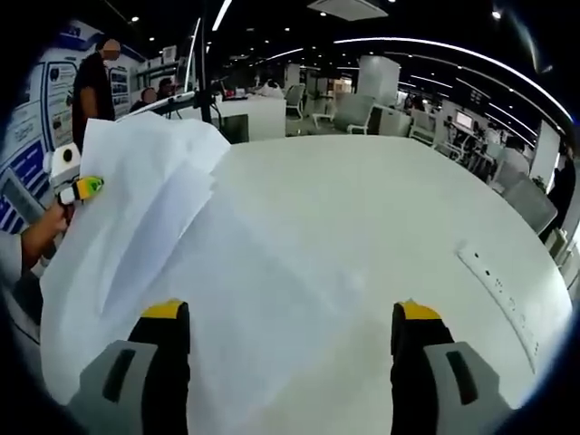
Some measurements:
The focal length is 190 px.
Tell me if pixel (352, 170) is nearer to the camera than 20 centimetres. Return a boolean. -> false
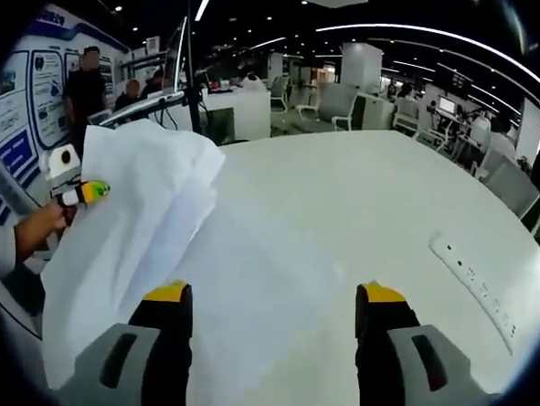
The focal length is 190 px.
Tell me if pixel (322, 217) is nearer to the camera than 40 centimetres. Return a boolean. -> true
